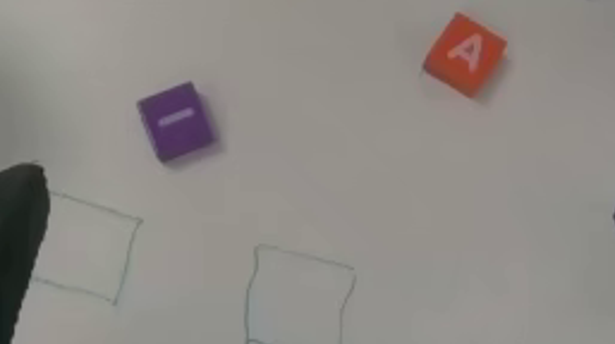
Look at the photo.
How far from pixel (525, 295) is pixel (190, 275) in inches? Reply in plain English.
The actual distance between pixel (190, 275) and pixel (525, 295) is close to 6.5 in.
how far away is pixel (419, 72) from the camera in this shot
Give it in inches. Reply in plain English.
Pixel (419, 72) lies at roughly 16.0 in from the camera.
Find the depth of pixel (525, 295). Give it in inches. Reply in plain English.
Pixel (525, 295) is at a depth of 15.0 in.
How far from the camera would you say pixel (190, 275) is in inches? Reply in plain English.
The picture puts pixel (190, 275) at a depth of 14.9 in.
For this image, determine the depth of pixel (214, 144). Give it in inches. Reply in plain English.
Relative to the camera, pixel (214, 144) sits at a depth of 15.5 in.
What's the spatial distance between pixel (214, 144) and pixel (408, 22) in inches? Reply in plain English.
Measured point to point, pixel (214, 144) and pixel (408, 22) are 4.7 in apart.
